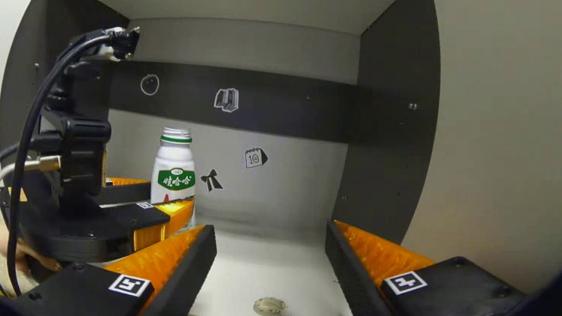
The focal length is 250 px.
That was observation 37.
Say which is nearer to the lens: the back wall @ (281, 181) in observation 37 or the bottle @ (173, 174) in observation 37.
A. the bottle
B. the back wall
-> A
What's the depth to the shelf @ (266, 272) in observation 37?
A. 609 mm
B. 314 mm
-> B
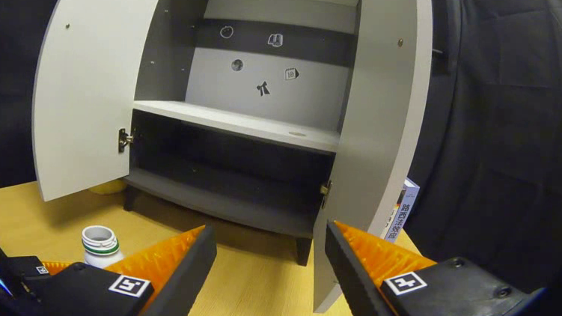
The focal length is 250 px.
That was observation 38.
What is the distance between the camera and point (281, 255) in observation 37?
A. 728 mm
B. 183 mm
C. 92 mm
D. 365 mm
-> D
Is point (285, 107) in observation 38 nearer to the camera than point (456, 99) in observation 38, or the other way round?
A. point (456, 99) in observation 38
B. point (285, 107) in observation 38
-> B
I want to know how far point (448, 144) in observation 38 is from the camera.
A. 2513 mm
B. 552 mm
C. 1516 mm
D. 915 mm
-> D
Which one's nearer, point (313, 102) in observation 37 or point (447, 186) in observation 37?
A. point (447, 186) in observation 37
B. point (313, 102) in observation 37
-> A
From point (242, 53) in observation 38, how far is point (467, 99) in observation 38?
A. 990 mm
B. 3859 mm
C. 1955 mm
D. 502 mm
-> A
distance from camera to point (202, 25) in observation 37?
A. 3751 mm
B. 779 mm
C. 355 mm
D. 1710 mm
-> C
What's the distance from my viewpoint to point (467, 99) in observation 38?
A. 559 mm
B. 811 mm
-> B
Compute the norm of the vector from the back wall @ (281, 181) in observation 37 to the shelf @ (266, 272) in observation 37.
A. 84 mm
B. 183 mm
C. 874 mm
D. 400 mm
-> B
